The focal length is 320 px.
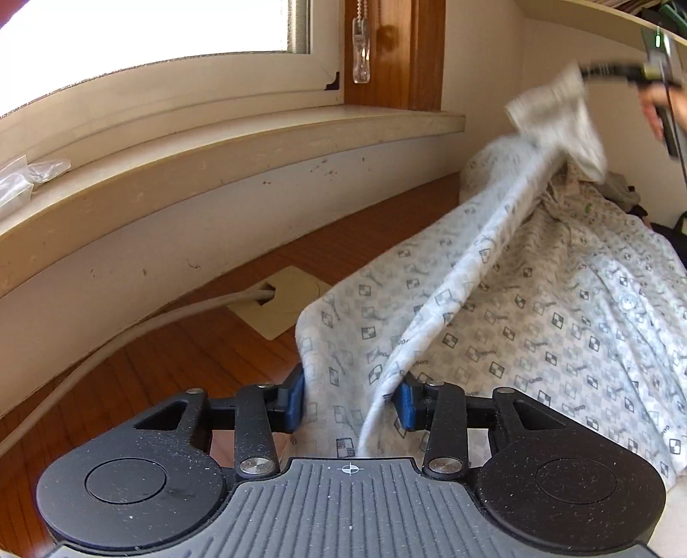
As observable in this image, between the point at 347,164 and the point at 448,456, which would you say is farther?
the point at 347,164

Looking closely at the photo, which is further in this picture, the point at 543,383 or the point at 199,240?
the point at 199,240

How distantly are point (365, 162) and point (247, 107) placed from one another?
15.5 cm

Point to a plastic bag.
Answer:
(25, 175)

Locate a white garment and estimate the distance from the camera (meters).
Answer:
(558,321), 0.196 meters

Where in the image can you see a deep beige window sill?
(215, 141)

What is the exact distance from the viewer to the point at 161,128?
0.237 meters

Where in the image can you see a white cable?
(132,335)

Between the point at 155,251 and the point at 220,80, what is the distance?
0.193 metres

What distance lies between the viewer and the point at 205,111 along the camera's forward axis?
0.868 feet

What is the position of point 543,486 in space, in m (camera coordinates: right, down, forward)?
(0.038, 0.039, 0.045)

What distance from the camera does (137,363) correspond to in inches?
7.06

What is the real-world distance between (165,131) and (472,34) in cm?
54.3

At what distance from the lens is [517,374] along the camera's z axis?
166 mm

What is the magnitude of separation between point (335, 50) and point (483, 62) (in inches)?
13.64

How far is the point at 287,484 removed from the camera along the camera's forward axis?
0.052 m

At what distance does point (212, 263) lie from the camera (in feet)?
0.855

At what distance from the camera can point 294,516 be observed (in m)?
0.044

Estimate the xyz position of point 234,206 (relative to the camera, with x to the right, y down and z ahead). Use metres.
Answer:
(-0.098, -0.071, 0.254)

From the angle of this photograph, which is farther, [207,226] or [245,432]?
[207,226]

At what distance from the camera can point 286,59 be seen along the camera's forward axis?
302 millimetres

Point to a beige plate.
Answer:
(282, 301)
